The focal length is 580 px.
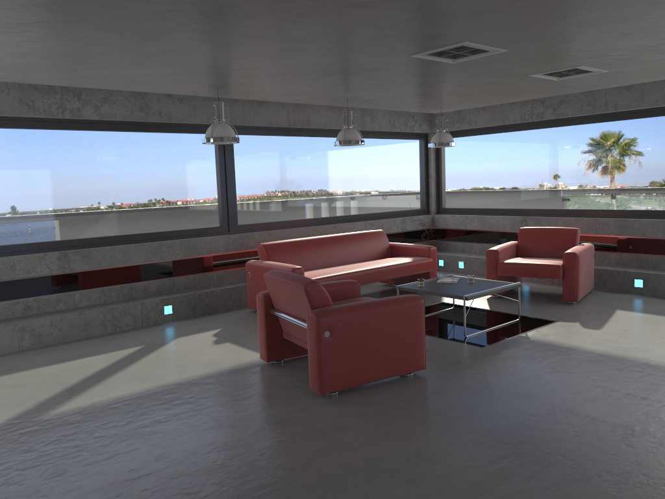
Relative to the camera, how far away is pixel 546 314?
6755mm

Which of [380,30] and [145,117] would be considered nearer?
[380,30]

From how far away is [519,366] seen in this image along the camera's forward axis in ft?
16.2

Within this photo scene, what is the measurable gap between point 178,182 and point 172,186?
0.35ft

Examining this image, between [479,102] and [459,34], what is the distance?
3954mm

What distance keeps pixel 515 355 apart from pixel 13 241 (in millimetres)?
5405

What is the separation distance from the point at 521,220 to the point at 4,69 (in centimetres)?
740

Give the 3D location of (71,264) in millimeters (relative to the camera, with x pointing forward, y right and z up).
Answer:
(6617, -2996, -168)

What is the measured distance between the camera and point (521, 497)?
2.93m

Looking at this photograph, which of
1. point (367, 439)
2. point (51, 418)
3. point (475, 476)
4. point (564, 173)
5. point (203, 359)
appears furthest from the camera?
point (564, 173)

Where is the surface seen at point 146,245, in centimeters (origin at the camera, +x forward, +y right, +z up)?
(718, -232, 4)

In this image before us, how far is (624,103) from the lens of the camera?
789cm

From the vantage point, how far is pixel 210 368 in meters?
5.22

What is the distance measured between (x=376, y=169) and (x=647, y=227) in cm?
421

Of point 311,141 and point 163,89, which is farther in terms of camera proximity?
point 311,141

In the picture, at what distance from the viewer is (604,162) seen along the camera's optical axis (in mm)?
8361

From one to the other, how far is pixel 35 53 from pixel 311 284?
2.64 m

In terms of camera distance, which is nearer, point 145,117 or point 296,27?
point 296,27

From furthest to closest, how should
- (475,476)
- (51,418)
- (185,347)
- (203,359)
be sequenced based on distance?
(185,347) → (203,359) → (51,418) → (475,476)

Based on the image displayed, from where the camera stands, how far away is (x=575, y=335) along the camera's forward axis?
19.1 feet

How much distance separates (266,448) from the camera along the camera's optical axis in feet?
11.7

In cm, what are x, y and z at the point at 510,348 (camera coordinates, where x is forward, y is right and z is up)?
(546, 169, -94)

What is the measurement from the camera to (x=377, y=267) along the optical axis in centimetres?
747
